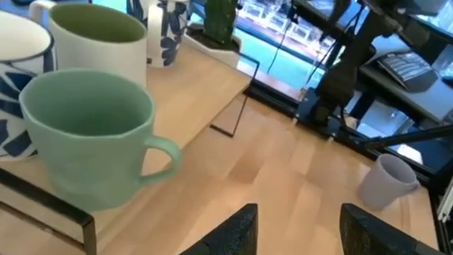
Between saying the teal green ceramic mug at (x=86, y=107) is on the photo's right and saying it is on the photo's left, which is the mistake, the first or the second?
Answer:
the first
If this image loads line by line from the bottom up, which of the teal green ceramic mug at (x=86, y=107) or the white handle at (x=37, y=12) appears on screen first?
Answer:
the teal green ceramic mug
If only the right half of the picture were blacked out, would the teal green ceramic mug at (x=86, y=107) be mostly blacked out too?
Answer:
no
